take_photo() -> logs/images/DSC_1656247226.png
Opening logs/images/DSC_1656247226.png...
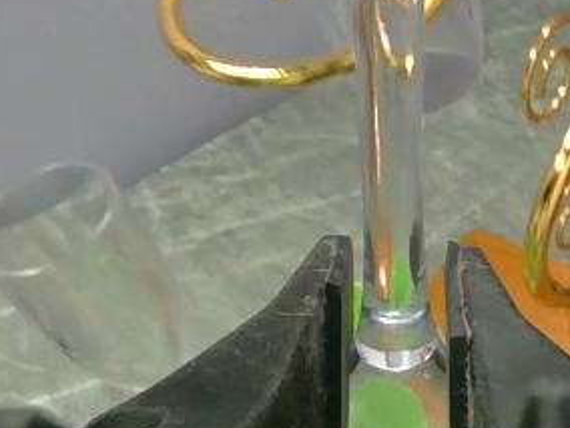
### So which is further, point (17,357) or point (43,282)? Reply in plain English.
That's point (17,357).

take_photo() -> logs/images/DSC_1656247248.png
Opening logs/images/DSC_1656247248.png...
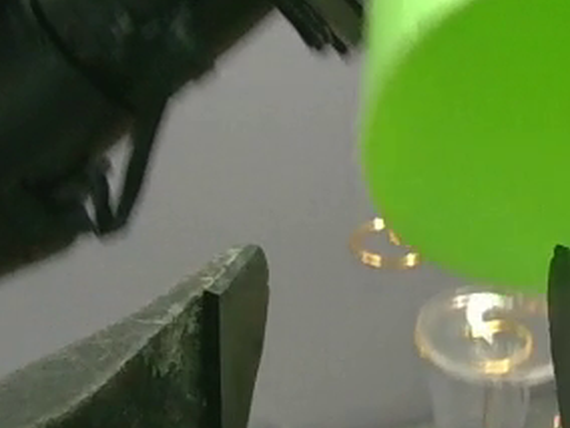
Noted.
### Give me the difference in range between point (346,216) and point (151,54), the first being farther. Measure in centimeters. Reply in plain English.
Estimated 55.1 centimeters.

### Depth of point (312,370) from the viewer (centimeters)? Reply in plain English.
It's roughly 85.6 centimeters from the lens.

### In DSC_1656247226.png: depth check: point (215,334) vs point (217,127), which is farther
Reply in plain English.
It would be point (217,127).

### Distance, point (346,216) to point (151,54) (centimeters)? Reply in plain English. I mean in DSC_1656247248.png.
My estimate is 56.2 centimeters.

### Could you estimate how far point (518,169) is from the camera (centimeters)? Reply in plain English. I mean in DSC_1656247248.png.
I'd say 14.2 centimeters.

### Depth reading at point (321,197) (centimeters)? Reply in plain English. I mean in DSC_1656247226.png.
About 59.7 centimeters.

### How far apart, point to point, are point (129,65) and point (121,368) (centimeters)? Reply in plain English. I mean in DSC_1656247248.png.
18.0 centimeters or so.

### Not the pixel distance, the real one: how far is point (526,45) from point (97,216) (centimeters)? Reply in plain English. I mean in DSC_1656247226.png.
Just about 40.6 centimeters.

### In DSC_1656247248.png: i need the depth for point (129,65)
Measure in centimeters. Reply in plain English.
It's roughly 26.5 centimeters from the lens.

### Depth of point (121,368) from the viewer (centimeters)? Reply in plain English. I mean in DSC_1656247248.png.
Around 9.8 centimeters.

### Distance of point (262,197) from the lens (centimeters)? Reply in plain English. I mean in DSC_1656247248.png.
That's 79.2 centimeters.

